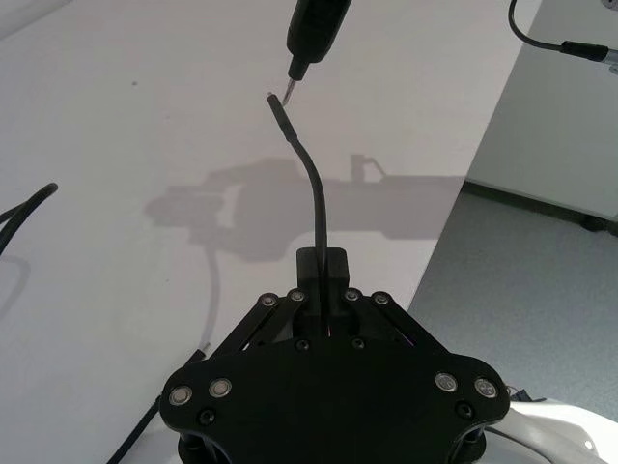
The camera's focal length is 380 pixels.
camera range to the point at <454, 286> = 105.0 centimetres
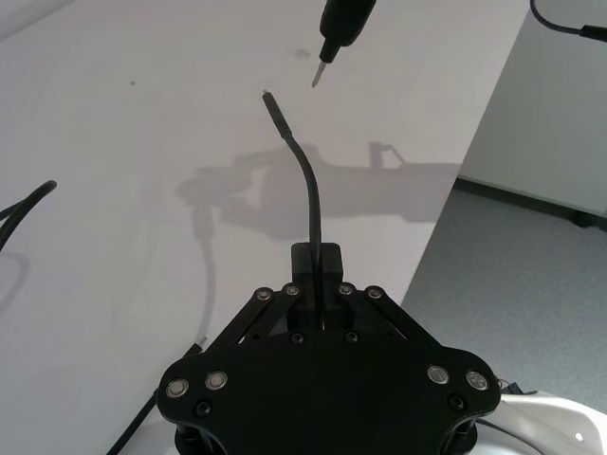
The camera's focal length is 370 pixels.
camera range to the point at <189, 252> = 29.3 centimetres
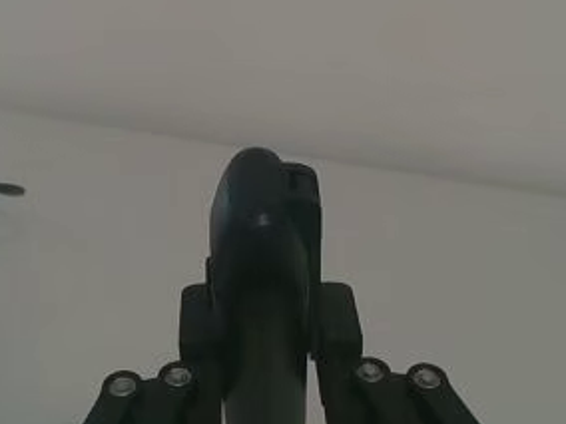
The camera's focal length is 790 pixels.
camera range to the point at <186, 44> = 62.7 centimetres
